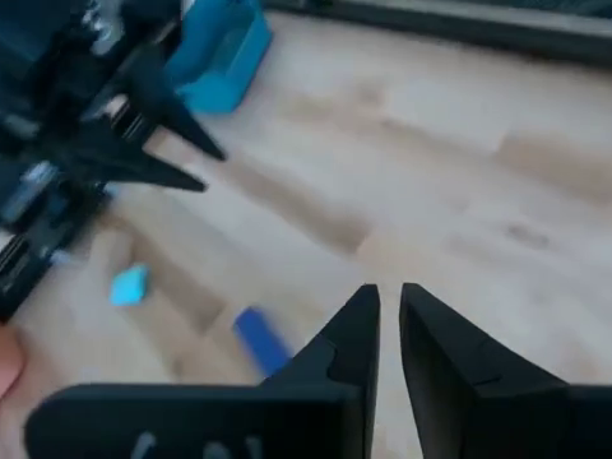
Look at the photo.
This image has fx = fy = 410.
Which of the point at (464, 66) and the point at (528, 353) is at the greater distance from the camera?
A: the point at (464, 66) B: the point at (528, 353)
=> A
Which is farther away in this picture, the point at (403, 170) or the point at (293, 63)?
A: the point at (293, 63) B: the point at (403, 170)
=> A
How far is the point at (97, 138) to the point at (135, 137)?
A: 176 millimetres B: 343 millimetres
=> B
